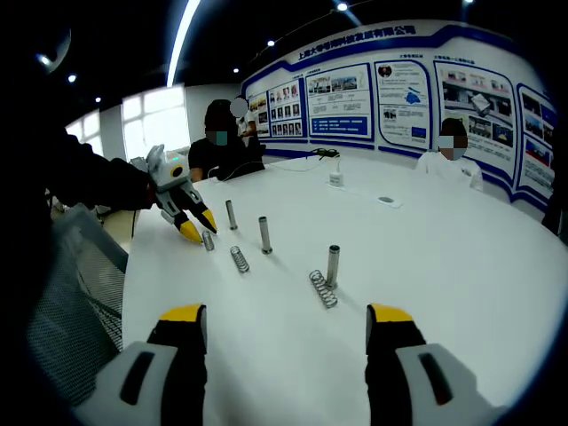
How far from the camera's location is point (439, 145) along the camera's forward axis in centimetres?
132.7

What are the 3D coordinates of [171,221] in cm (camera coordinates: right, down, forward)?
(-20.5, 0.3, 28.8)

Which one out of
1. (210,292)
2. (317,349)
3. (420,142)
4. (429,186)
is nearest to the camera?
(317,349)

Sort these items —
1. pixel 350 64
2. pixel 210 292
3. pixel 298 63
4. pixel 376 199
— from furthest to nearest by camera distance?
1. pixel 298 63
2. pixel 350 64
3. pixel 376 199
4. pixel 210 292

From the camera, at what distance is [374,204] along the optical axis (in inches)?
16.51

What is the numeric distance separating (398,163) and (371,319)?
2272 mm

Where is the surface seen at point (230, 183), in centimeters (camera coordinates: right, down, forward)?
(-21.5, -13.7, 67.7)

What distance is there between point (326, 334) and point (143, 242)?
0.40 metres

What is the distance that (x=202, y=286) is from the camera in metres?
0.22

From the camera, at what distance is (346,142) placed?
2343mm

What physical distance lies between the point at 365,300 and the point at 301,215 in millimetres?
237

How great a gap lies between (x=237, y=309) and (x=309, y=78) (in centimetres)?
318.0

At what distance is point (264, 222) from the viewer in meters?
0.26

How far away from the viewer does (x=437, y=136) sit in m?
1.31

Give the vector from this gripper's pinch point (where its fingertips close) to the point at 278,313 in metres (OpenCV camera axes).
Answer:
(-0.014, 0.039, 0.057)

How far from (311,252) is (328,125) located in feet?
8.77

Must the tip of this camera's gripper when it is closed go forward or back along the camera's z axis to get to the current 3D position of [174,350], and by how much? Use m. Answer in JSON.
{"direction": "back", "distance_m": 0.080}

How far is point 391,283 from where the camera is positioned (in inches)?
7.90

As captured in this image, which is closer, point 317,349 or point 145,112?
point 317,349

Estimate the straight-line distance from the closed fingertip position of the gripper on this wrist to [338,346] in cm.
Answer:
7.2

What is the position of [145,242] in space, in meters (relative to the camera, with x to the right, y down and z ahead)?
(-0.310, 0.051, 0.325)

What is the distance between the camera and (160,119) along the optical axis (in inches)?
124.71

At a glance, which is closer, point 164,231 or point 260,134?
point 164,231

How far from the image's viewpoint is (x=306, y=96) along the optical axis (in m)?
2.55

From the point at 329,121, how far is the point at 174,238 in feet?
8.79

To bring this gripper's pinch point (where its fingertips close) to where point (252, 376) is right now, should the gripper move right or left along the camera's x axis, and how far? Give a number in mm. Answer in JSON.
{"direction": "left", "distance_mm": 34}

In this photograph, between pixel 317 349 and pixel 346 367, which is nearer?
pixel 346 367
